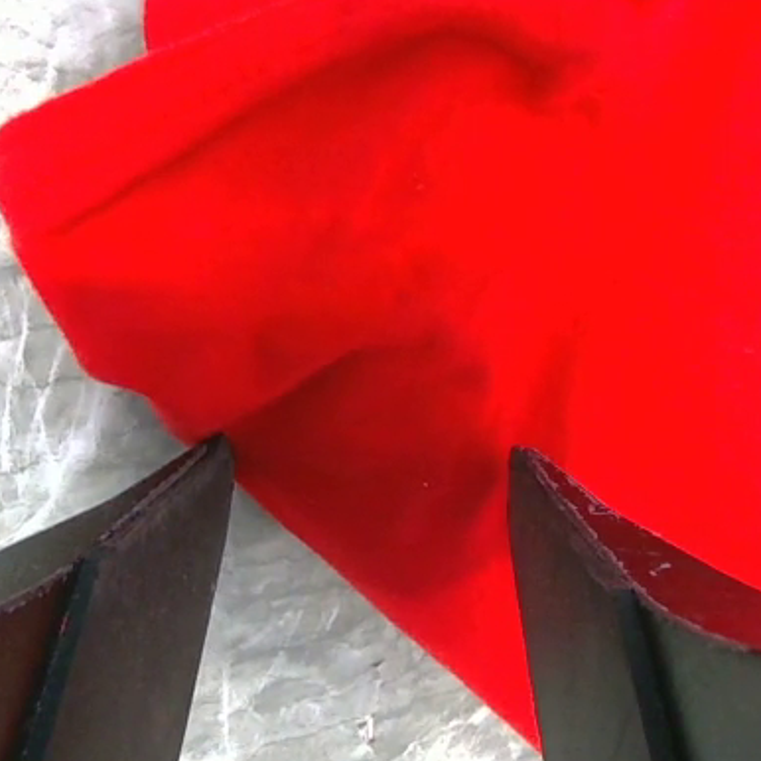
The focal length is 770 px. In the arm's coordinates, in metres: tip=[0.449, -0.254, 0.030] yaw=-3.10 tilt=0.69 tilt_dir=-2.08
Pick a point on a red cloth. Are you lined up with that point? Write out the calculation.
Red cloth: pixel (639, 186)
Spot straight below the gripper: (355, 448)
Gap right in the picture ≈ 0.061 m
Gap up in the picture ≈ 0.051 m
Picture right, in the arm's axes = (cos(yaw), sin(yaw)) = (cos(-3.10), sin(-3.10)) = (-0.999, -0.042)
Picture up, in the arm's axes = (-sin(yaw), cos(yaw)) = (0.042, -0.999)
Move = gap right × picture right + gap up × picture up = 0.061 × (-0.999, -0.042) + 0.051 × (0.042, -0.999) = (-0.059, -0.054) m
New position = tip + move = (0.449, -0.254) + (-0.059, -0.054) = (0.390, -0.308) m
Length of the move = √((-0.059)² + (-0.054)²) = 0.080 m
Lined up (within 0.02 m)? 0.080 ≥ 0.02, so no
